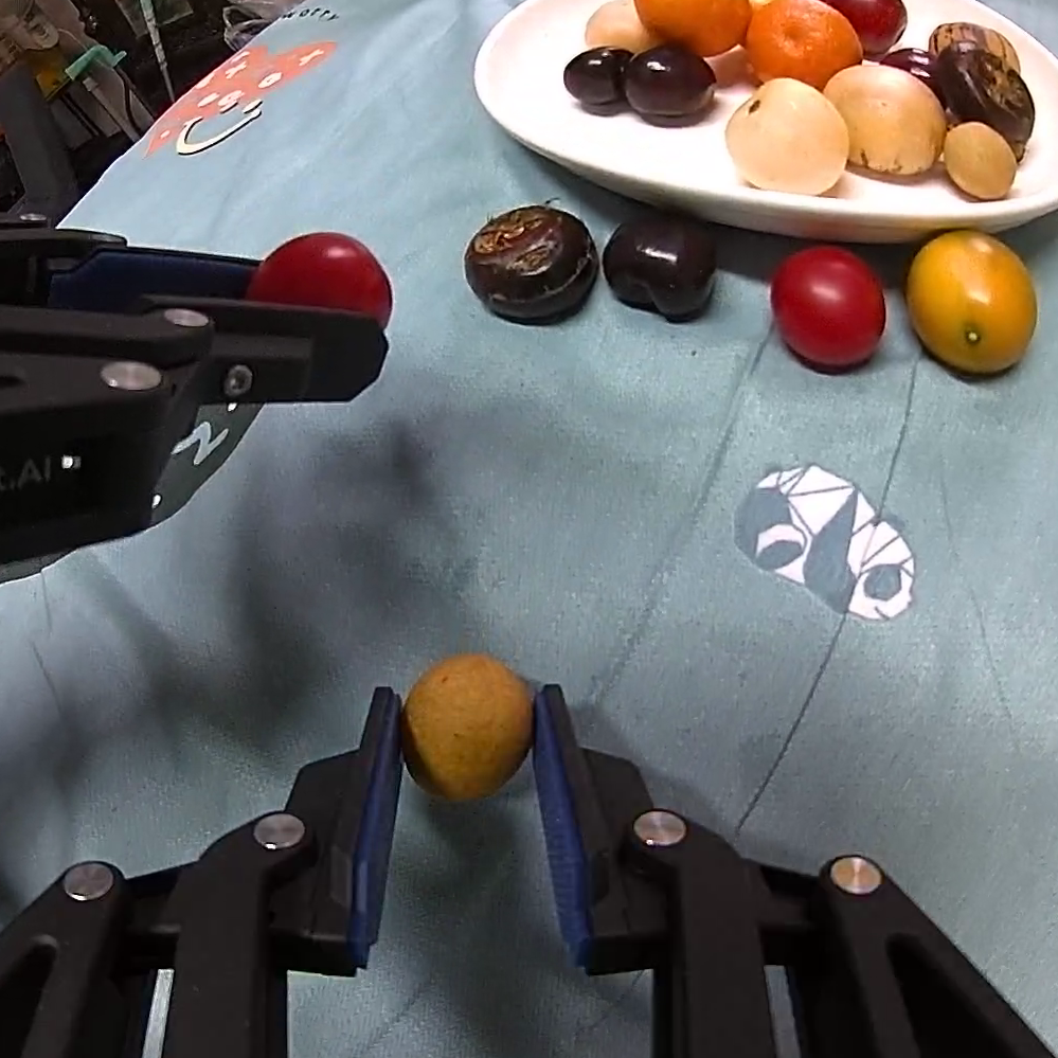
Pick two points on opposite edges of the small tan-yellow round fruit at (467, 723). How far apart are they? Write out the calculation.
Actual size ≈ 2.7 cm
Opposite edges: (467, 653), (467, 801)
Size in pixels = 801 - 653 = 148 px
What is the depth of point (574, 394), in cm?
17.1
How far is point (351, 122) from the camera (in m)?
0.276
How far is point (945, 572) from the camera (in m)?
0.121
